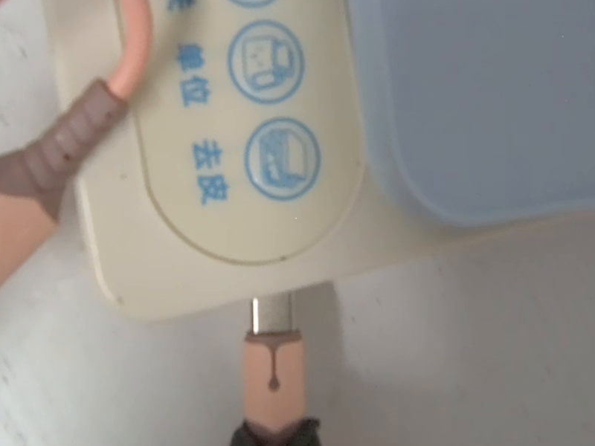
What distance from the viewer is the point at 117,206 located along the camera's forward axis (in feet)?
0.232

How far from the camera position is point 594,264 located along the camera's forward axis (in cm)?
13.2

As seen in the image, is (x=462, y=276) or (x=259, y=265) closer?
(x=259, y=265)

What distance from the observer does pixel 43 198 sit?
0.223ft

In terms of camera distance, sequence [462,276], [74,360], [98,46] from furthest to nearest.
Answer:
[462,276] > [74,360] > [98,46]

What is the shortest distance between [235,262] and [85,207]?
0.076 feet

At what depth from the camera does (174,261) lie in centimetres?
7.4

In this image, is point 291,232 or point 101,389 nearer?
point 291,232

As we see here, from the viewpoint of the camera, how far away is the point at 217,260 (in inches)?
2.98

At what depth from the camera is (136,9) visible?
2.61 inches

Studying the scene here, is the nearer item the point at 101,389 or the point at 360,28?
the point at 360,28

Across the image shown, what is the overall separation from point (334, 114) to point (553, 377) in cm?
9.4

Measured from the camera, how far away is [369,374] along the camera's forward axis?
0.117 meters

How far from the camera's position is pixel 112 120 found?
0.068 metres

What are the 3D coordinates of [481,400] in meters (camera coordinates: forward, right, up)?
(0.126, 0.043, -0.039)

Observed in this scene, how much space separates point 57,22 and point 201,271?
0.131 ft

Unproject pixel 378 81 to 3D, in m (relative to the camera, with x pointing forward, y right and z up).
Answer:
(0.079, 0.013, 0.021)

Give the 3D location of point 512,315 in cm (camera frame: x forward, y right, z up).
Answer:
(12.6, 5.1, -2.0)

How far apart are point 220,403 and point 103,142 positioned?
60 millimetres

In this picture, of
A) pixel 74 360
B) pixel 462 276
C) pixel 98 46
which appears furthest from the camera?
pixel 462 276

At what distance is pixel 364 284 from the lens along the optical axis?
114mm

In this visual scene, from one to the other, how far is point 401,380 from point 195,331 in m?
0.049

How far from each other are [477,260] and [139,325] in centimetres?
7.8
